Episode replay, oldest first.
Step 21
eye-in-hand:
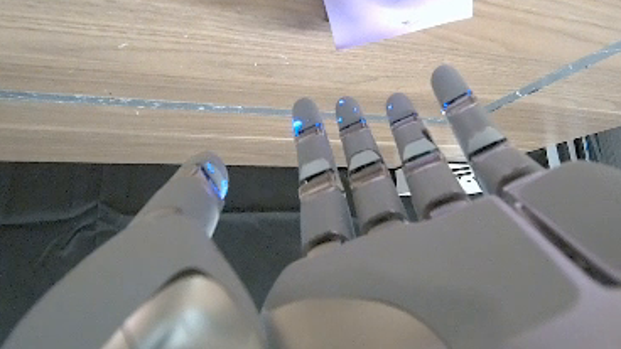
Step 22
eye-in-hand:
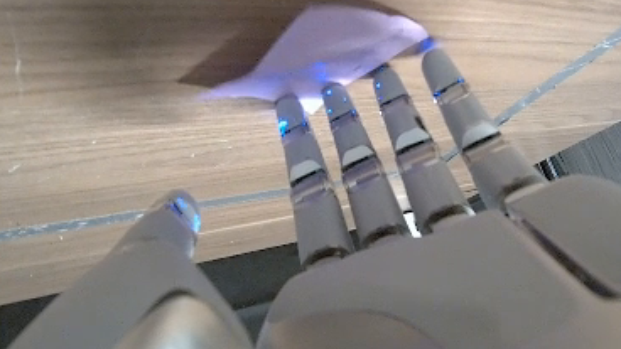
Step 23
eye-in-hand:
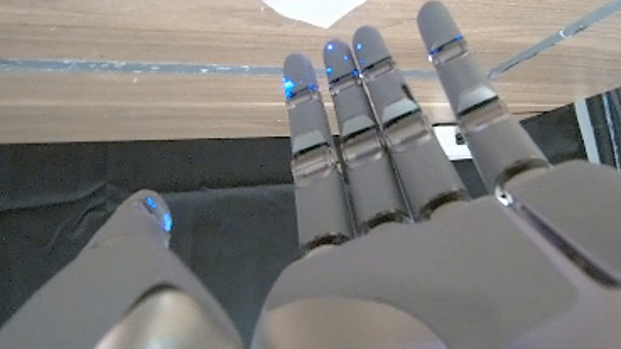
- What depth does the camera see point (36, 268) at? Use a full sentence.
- Judging by eye, point (36, 268) is 48.1 centimeters from the camera.
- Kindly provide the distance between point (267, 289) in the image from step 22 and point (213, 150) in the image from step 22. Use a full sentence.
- The straight-line distance between point (267, 289) in the image from step 22 and point (213, 150) in the image from step 22 is 36.1 centimeters.
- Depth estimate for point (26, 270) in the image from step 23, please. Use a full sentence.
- Point (26, 270) in the image from step 23 is at a depth of 47.9 centimeters.
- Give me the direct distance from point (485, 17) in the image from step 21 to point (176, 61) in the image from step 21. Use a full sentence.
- The vector from point (485, 17) in the image from step 21 to point (176, 61) in the image from step 21 has a length of 19.4 centimeters.
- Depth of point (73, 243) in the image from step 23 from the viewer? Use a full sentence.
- The range from the camera to point (73, 243) in the image from step 23 is 48.9 centimeters.
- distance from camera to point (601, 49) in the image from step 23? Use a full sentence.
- The camera sees point (601, 49) in the image from step 23 at a depth of 31.1 centimeters.
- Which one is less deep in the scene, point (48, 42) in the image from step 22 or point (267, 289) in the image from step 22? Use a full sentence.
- From the camera's viewpoint, the closer of point (48, 42) in the image from step 22 and point (267, 289) in the image from step 22 is point (48, 42) in the image from step 22.
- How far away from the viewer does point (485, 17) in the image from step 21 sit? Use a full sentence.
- The camera sees point (485, 17) in the image from step 21 at a depth of 20.1 centimeters.
